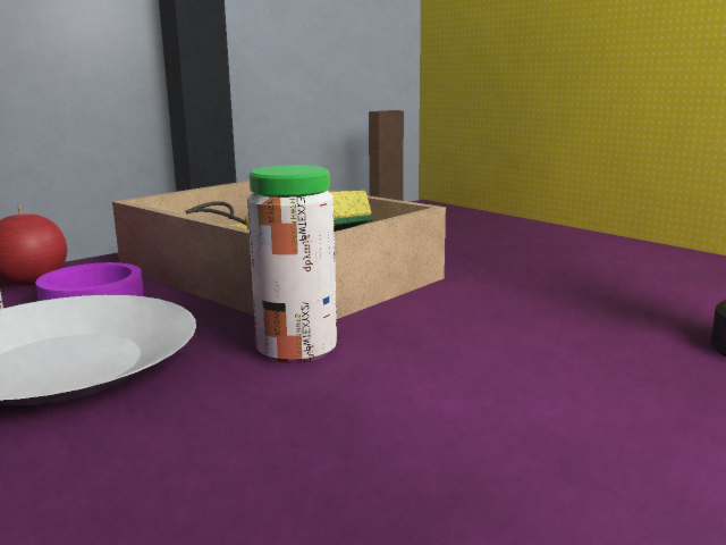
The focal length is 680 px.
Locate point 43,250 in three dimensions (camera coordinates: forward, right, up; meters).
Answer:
(0.671, -0.317, 0.022)

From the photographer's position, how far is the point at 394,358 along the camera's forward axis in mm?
508

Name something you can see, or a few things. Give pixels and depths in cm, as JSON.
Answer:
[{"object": "jar", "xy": [293, 262], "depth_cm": 47.3}]

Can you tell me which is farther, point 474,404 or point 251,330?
point 251,330

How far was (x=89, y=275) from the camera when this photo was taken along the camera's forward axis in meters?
0.68

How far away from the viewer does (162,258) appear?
2.258 feet

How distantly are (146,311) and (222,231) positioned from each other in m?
0.10

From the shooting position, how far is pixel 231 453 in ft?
1.26

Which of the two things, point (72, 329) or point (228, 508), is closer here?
point (228, 508)

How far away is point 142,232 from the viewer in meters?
0.70

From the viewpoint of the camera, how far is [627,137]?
2.747 ft

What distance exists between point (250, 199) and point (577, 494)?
28.6 centimetres

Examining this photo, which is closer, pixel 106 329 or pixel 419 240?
pixel 106 329

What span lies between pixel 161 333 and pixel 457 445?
0.858 ft

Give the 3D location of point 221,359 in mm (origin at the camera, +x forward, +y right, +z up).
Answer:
(510, -107, -66)

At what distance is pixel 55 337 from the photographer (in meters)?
0.55

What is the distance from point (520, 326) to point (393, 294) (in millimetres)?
130

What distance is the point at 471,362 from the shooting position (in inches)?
19.62
